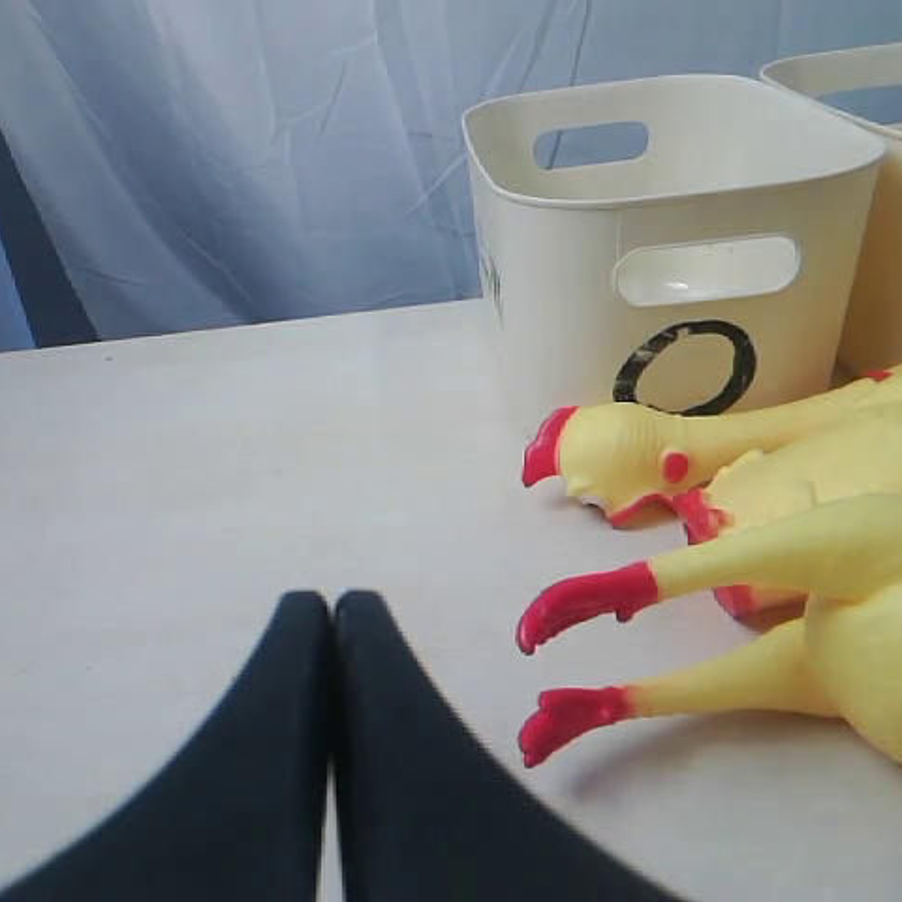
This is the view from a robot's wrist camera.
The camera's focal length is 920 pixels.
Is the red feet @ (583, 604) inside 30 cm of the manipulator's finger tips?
Yes
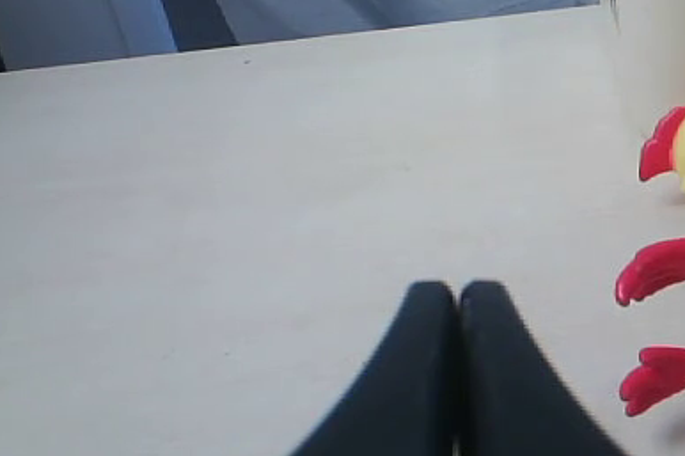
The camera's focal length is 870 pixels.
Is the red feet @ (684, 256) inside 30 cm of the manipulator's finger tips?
Yes
